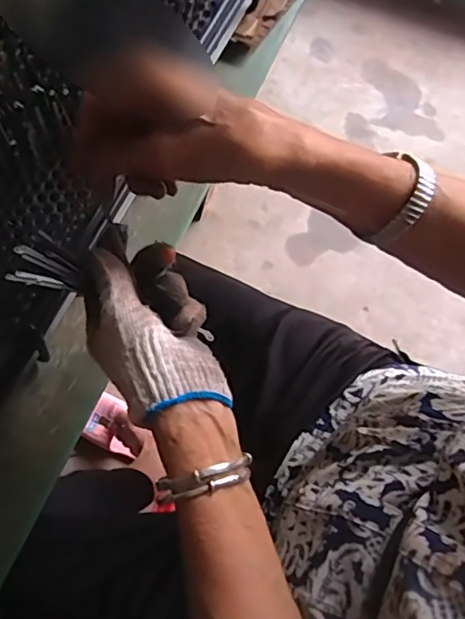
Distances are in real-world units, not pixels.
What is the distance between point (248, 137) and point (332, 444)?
263 millimetres

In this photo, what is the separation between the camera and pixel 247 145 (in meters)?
0.329

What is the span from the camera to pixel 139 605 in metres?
0.464

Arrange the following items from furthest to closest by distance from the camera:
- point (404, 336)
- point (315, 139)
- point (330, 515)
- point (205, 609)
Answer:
point (404, 336) → point (330, 515) → point (315, 139) → point (205, 609)

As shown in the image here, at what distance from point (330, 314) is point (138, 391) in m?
0.972

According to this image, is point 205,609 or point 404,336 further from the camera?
point 404,336

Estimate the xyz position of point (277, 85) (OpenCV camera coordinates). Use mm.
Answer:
(95, -526, 1378)

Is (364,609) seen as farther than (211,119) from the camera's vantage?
Yes

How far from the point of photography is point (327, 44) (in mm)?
1433

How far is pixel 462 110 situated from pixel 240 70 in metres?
1.036

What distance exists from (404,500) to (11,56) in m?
0.426

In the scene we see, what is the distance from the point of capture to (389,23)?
150.5 cm

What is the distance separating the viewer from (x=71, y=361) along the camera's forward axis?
461mm

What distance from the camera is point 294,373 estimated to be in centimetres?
55.9

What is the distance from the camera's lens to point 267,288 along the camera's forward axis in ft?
4.078

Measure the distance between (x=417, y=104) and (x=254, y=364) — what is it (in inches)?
42.39

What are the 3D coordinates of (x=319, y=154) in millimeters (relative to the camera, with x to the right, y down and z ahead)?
(49, -90, 344)

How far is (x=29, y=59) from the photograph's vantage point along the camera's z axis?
401mm

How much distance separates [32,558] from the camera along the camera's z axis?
0.456 m

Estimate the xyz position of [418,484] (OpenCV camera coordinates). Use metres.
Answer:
(0.126, 0.123, 0.395)

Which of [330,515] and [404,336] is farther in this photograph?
[404,336]

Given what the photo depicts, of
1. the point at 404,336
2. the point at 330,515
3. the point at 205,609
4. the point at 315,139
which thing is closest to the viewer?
the point at 205,609
